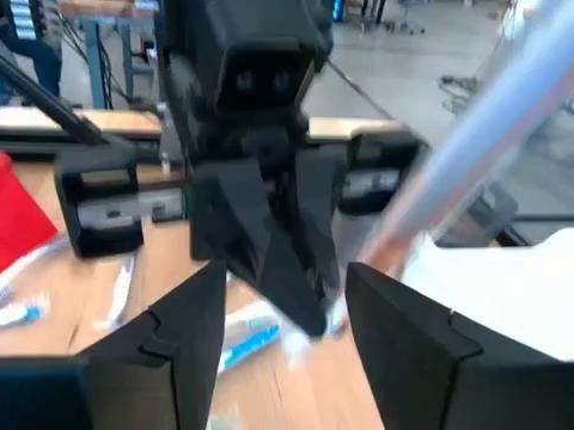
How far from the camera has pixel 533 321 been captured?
15.88 inches

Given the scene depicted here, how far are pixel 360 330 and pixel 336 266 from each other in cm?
6.2

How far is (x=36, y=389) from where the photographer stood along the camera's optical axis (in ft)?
0.10

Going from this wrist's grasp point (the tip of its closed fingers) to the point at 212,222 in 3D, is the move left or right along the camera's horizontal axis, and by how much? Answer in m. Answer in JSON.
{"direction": "left", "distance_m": 0.036}

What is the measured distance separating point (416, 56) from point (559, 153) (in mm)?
2440

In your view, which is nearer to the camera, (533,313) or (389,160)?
(389,160)

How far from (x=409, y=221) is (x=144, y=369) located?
7.5cm

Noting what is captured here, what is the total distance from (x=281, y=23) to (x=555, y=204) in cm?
277.6

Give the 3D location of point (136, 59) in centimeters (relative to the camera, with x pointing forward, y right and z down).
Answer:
(300.2, -120.4, -125.1)

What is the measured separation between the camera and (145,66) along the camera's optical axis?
2.90 m

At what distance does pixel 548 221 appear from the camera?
225.4cm

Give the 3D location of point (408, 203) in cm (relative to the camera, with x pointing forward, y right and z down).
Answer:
(10.0, 3.0, -0.3)

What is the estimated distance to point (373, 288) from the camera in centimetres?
9.0

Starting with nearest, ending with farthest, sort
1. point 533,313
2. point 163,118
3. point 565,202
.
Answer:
point 533,313 → point 163,118 → point 565,202

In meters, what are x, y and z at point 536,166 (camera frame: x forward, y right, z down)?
(2.856, 1.738, -0.340)

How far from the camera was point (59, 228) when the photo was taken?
1.333 feet

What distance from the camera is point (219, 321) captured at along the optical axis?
91 mm

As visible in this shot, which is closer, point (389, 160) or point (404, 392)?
point (404, 392)

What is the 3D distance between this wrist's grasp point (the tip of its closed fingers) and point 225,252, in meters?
0.08

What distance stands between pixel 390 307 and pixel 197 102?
0.493 feet

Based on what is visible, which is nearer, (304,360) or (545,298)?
(304,360)

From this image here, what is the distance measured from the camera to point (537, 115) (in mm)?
83

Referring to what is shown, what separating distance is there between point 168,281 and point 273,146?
230mm

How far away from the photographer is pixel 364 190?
0.24 metres

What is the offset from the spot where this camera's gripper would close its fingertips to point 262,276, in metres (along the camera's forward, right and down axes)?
(0.048, -0.011, 0.007)

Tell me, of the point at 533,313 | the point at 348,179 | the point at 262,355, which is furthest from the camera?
the point at 533,313

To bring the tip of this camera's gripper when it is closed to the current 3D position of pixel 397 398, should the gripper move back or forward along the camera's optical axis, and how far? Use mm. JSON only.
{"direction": "back", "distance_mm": 29}
